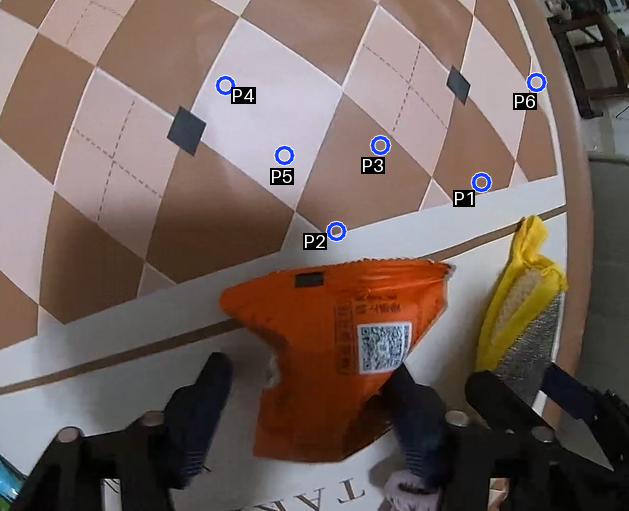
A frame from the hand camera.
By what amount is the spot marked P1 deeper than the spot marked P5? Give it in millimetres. My estimate is 20 millimetres.
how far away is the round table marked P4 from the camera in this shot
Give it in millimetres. 106 millimetres.
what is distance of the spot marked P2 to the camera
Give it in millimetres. Depth: 128 millimetres.
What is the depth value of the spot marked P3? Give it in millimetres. Around 124 millimetres.
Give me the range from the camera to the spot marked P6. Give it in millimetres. The camera is 134 millimetres from the spot marked P6.
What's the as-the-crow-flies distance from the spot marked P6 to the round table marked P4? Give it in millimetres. My estimate is 183 millimetres.
